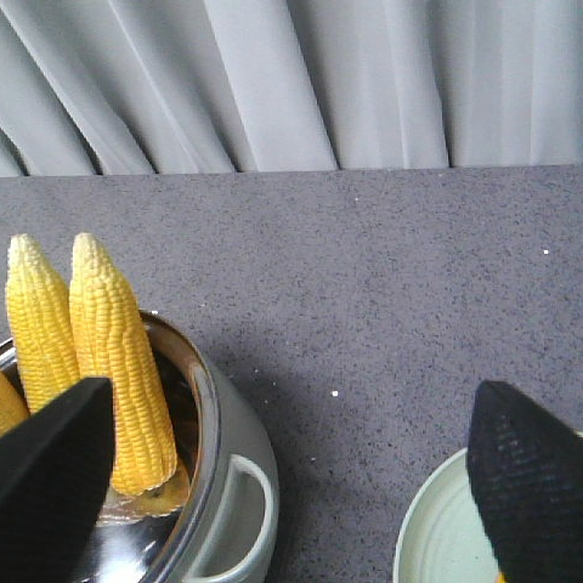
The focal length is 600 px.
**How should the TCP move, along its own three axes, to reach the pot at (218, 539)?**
left by 41 mm, down by 183 mm, forward by 155 mm

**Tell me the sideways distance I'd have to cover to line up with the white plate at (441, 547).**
right by 98 mm

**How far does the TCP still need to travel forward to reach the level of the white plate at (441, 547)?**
~205 mm

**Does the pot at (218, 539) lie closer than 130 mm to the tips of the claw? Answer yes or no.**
no

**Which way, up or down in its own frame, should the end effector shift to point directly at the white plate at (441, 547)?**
down

